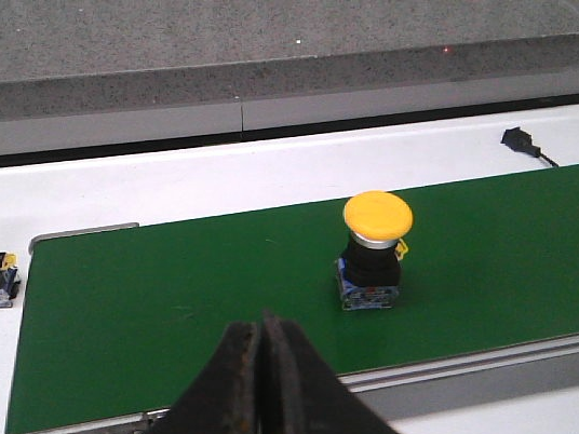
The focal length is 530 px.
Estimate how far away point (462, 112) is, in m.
0.619
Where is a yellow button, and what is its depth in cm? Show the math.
Pixel: (376, 215)
Opposite edges: (344, 215), (412, 215)
Size in the image = 412 - 344 = 68 px
True size ≈ 3.7 cm
Depth = focal length · true size / size in the image = 530 · 3.7 / 68 = 28.8 cm
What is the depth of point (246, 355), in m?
0.098
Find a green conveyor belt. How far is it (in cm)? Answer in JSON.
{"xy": [129, 308], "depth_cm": 34.8}
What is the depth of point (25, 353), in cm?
32.6
